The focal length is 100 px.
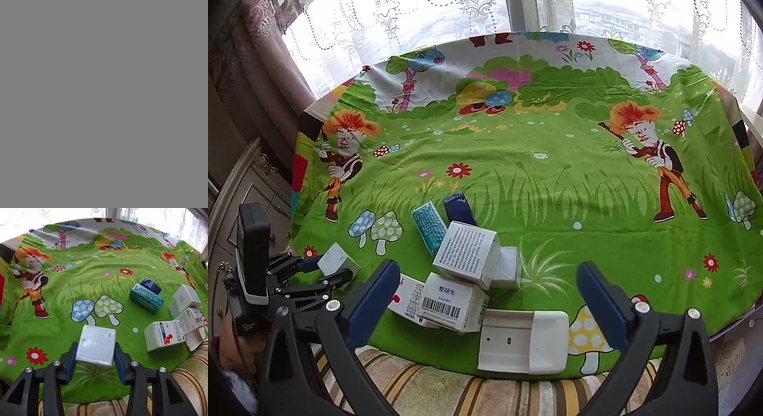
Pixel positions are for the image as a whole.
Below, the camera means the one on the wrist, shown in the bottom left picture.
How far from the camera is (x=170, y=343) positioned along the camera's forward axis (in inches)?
4.73

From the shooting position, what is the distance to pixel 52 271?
9.69 inches

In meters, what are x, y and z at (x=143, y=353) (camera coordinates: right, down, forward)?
(0.069, 0.068, 0.149)

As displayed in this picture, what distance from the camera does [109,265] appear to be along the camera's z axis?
0.275m

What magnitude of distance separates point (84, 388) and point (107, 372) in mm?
43

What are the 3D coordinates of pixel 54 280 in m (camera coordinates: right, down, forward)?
(-0.122, -0.081, 0.216)

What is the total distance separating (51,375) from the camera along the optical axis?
0.054m

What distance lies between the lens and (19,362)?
9.4cm

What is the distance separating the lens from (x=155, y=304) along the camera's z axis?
174 millimetres

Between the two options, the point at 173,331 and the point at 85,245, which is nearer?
the point at 173,331

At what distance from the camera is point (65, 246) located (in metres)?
0.298

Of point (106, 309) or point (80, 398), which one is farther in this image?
point (106, 309)

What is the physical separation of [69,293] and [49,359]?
139mm

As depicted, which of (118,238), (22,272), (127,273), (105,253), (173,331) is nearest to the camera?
(173,331)

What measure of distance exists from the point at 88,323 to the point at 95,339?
0.066m

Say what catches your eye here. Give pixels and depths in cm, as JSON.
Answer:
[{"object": "worktop", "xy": [58, 329], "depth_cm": 15.1}, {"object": "silver box", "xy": [96, 346], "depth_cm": 10.1}]

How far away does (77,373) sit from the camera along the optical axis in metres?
0.119

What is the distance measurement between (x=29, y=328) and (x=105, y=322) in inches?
5.34
